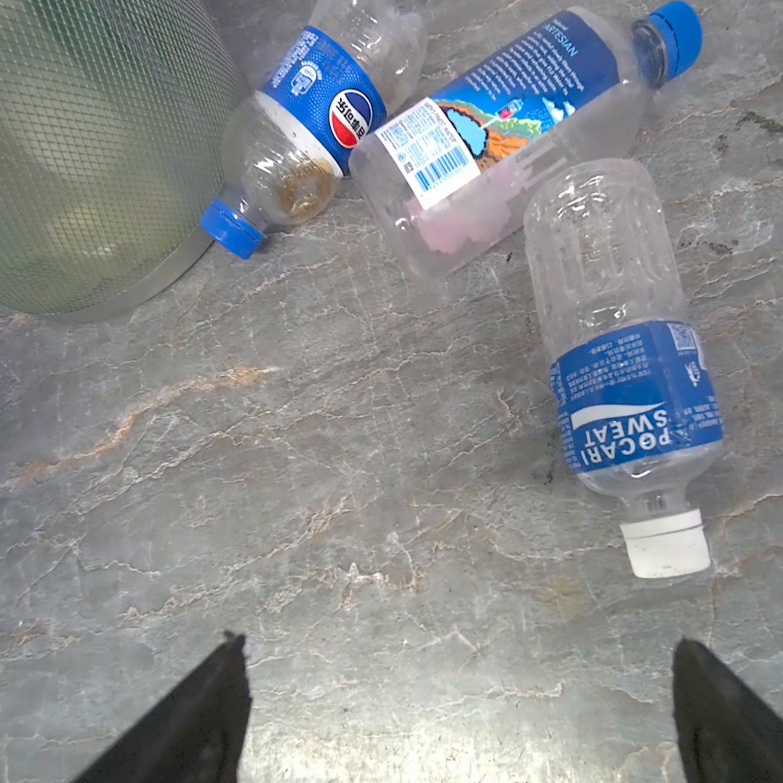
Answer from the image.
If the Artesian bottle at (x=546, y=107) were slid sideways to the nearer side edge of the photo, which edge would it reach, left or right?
right
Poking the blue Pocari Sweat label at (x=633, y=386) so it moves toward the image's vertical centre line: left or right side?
right
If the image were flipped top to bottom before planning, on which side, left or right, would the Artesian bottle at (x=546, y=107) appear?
right
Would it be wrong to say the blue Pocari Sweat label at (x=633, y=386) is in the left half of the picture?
yes
